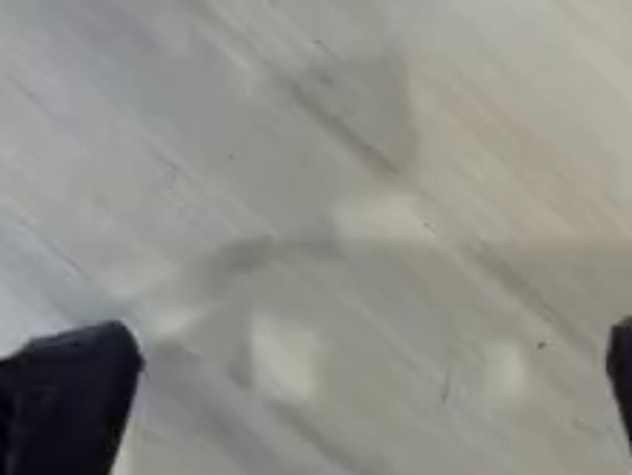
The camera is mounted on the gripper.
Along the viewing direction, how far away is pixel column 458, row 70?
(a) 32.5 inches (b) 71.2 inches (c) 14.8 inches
(c)
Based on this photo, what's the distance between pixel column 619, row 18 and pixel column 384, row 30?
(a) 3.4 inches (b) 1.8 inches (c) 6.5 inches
(a)
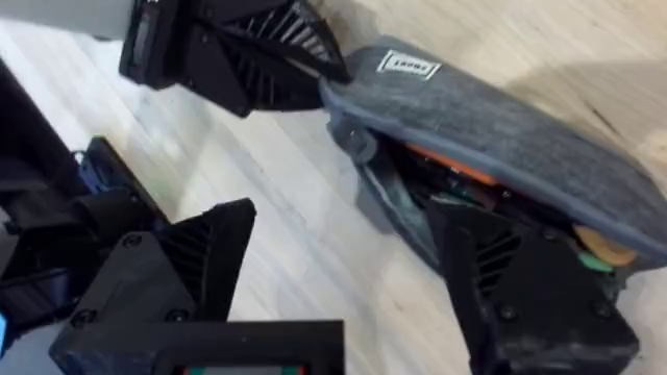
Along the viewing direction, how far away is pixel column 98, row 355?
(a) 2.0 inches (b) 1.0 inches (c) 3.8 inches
(c)
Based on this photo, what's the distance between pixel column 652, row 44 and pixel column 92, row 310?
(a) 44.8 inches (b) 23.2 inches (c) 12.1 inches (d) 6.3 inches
(c)
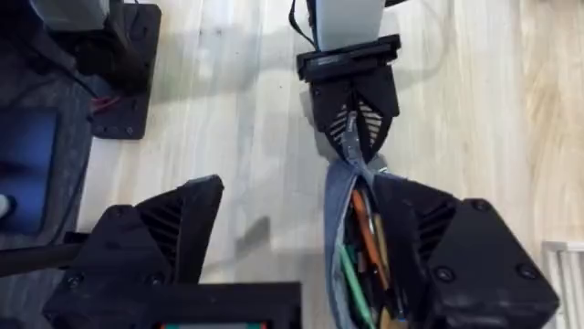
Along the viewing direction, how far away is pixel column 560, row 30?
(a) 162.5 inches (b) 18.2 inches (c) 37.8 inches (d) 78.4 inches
(b)
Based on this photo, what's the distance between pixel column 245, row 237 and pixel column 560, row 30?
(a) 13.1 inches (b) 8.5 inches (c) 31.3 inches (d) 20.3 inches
(d)
